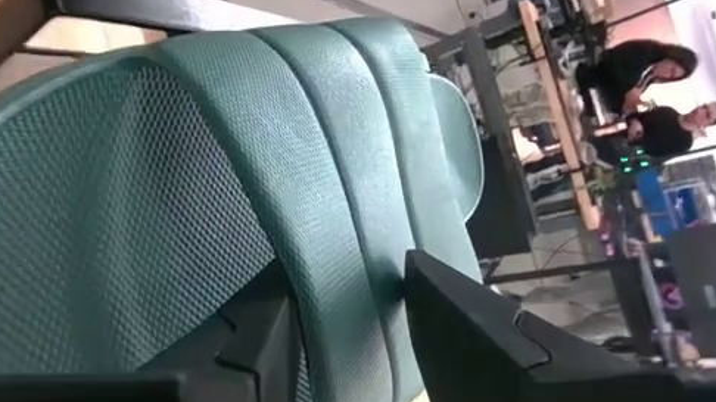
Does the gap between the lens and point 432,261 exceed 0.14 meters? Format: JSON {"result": false}
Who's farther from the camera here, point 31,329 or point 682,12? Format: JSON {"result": "point 682,12"}
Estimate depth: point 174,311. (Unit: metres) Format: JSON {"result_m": 0.099}
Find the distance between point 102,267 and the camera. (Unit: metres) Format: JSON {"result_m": 0.092}
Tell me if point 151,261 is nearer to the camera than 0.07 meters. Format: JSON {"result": false}
